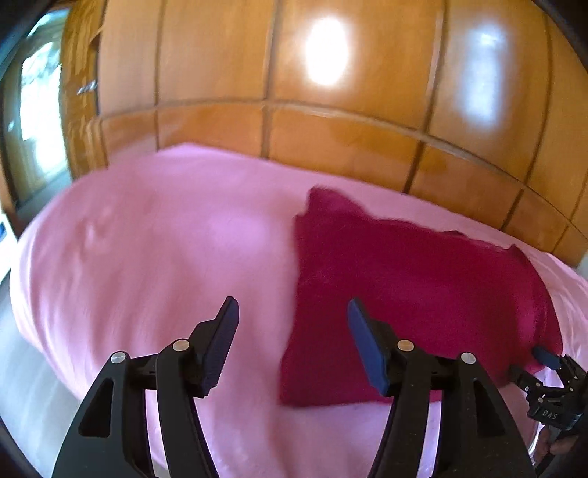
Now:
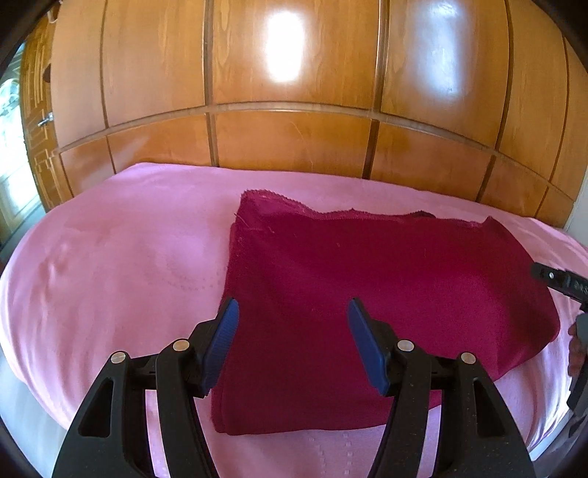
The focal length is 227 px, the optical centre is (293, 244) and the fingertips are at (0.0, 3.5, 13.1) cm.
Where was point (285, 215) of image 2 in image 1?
[345, 215]
